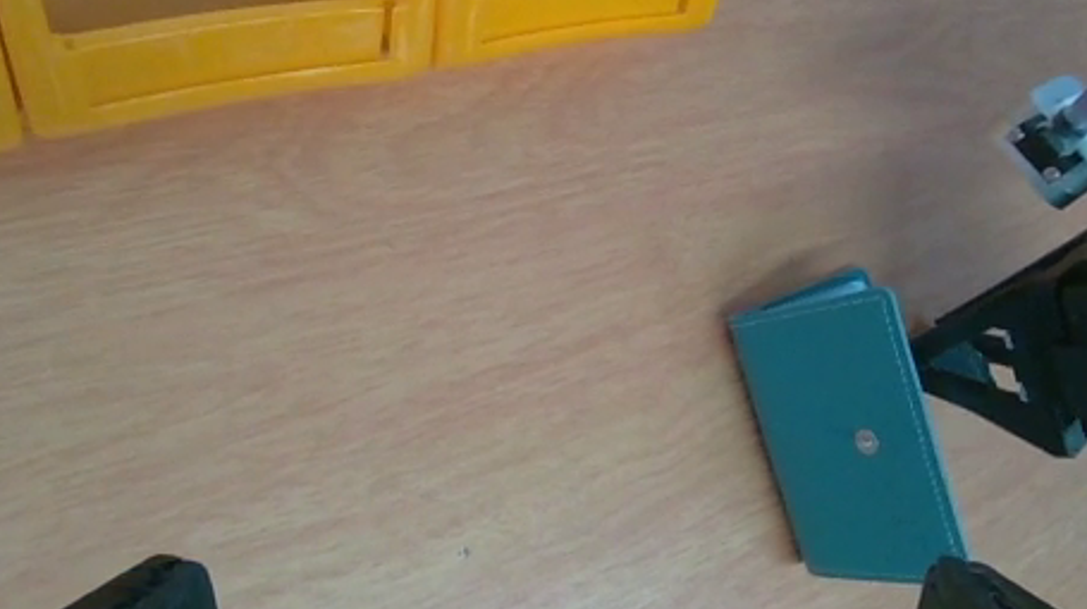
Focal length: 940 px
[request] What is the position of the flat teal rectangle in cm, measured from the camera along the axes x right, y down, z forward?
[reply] (10.6, 6.4, 33.6)
